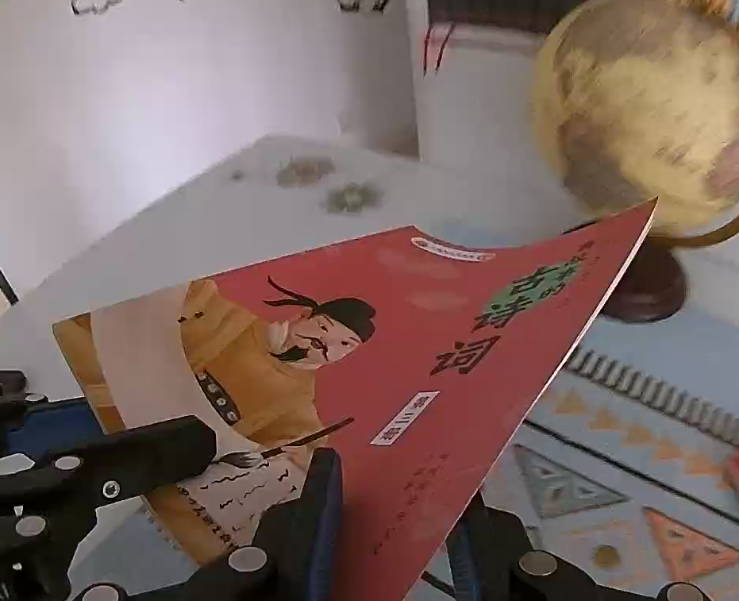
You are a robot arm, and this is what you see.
Q1. Can you tell how far the dark stand at (649, 288) is from the camera? No need to be exact.
A1. It's 15 inches away.

Q2. Pixel (375, 487) further away than pixel (236, 132)?
A2. No.

Q3. Which object has the greater depth, pixel (295, 1) or pixel (483, 186)?
A3. Looks like pixel (295, 1).

Q4. Pixel (350, 338) — depth? No need to be exact.
A4. 8 inches.

Q5. Between pixel (164, 259) and pixel (48, 229), what's closest to the camera?
A5. That would be pixel (164, 259).

